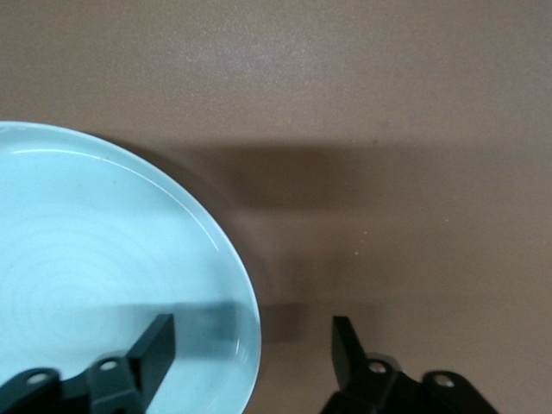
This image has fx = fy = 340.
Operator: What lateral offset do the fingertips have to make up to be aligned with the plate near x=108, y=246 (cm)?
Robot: left 6.7 centimetres
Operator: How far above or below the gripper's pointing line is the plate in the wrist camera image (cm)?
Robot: up 4.4 centimetres
